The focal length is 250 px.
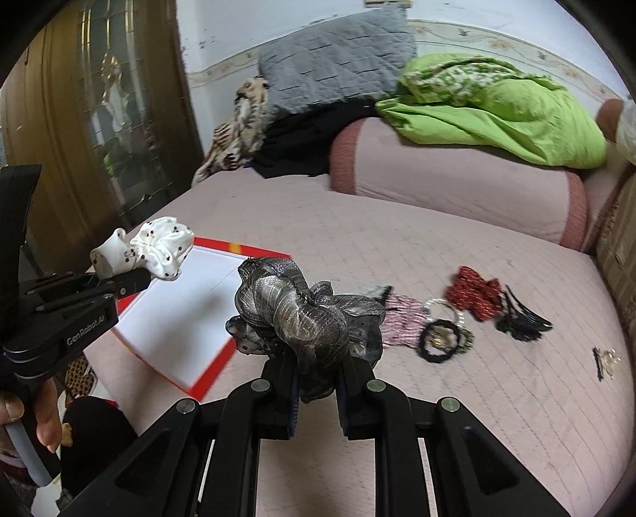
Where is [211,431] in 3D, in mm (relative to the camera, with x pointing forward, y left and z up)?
(61, 32, -50)

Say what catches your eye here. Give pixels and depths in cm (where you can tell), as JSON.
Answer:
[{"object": "pink striped scrunchie", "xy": [402, 314], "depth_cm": 29.1}, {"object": "box", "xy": [182, 325], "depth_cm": 32.9}, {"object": "small clip", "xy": [606, 362]}, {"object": "grey-silver scrunchie", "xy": [302, 314], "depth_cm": 9.8}, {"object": "white scrunchie", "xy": [159, 247], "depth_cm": 16.9}, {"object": "bolster", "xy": [457, 179], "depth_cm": 50.1}]

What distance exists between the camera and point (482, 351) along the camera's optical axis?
0.26 meters

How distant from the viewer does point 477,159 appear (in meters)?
0.46

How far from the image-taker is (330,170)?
0.71 m

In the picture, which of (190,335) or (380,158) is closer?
(190,335)

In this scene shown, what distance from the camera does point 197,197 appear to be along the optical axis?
2.473 feet

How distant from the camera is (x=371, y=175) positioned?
61.6 centimetres

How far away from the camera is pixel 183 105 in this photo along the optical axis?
928 millimetres

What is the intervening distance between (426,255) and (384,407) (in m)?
0.40

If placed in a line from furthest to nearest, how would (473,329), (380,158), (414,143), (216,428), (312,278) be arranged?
1. (380,158)
2. (414,143)
3. (312,278)
4. (473,329)
5. (216,428)

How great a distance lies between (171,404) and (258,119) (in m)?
0.89

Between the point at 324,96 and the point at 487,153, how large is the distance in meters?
0.53

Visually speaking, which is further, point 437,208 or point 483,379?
point 437,208

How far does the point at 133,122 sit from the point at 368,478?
1406mm

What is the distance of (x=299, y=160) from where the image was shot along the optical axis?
0.76m

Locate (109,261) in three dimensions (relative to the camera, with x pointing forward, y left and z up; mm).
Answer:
(137, 155, 10)

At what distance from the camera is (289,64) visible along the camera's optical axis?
606 mm
